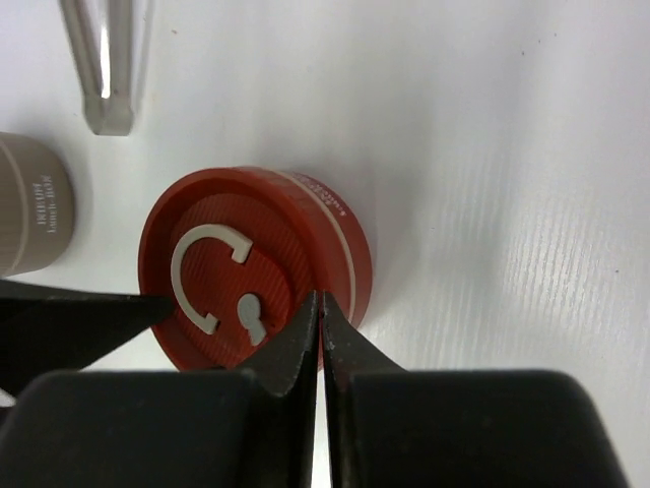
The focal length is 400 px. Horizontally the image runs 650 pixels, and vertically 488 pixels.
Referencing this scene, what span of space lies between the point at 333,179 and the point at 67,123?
235mm

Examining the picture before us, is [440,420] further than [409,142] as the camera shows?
No

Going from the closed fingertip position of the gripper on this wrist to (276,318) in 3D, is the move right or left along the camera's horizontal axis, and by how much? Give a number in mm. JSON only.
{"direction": "left", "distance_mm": 19}

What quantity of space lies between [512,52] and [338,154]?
9.7 cm

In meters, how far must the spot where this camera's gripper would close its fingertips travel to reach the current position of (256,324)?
0.048

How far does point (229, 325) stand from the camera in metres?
0.195

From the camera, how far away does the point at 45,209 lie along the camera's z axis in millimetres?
295

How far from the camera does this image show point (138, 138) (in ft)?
0.932

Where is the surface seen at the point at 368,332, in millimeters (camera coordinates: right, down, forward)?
(26, 51, 230)

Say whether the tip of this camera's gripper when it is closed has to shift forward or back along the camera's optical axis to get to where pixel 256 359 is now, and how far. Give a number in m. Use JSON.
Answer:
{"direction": "back", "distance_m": 0.063}

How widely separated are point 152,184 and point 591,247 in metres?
0.270

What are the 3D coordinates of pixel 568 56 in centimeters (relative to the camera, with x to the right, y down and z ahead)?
(10.9, -8.4, 17.4)

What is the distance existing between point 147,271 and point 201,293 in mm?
36

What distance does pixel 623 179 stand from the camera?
171 millimetres

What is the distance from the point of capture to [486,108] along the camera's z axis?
0.190m

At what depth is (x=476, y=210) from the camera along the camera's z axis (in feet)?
0.648

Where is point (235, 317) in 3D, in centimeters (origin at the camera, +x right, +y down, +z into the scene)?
(-4.3, 3.5, 19.2)

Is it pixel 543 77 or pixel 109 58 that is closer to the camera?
pixel 543 77

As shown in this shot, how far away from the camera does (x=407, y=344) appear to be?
0.725 ft

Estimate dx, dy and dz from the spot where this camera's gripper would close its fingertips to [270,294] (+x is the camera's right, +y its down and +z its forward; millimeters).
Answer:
(-22, 2, 31)

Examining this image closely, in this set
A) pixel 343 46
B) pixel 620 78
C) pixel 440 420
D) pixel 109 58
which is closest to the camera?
pixel 440 420

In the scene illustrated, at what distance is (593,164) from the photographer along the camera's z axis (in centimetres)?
17.5

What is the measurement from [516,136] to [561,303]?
0.082 m

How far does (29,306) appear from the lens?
0.160 meters

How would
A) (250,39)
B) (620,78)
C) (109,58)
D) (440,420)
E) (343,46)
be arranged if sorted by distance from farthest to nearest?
(109,58) → (250,39) → (343,46) → (620,78) → (440,420)

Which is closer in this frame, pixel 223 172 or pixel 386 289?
pixel 223 172

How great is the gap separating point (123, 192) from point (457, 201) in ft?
0.786
